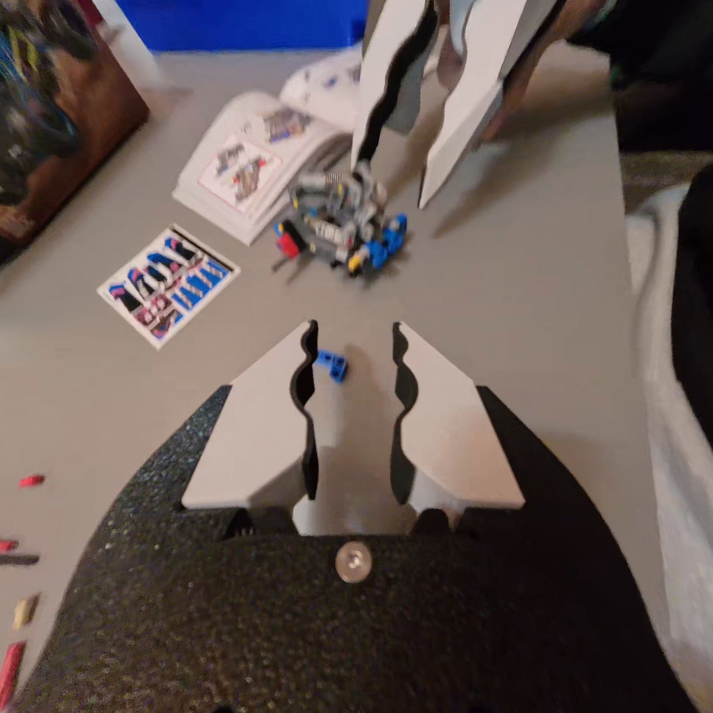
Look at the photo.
1. How far does the surface at column 473, row 286 lie from the point of view of this shot?
Close to 19.2 cm.
2. Guess how far the surface at column 357, row 689 is from the lens.
Depth: 3.8 cm.
3. Is the surface at column 101, row 192 less than 60 cm out from the lens?
Yes
